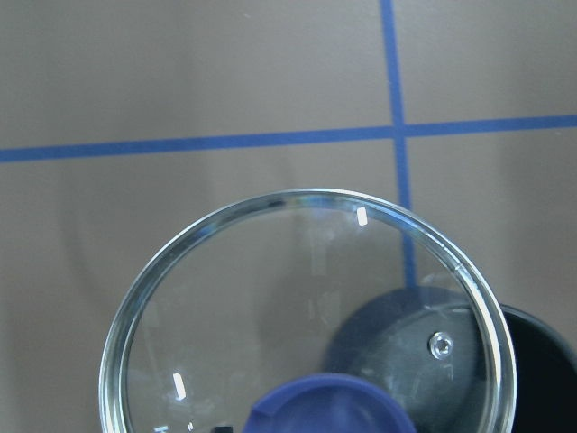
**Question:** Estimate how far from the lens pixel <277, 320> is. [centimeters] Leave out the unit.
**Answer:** 28.9

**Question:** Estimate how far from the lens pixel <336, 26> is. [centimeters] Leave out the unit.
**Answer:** 32.7

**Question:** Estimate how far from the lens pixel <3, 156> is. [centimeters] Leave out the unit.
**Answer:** 31.7

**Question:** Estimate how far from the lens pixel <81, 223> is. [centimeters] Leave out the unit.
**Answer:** 32.2

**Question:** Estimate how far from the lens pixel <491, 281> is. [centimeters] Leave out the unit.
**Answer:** 34.3

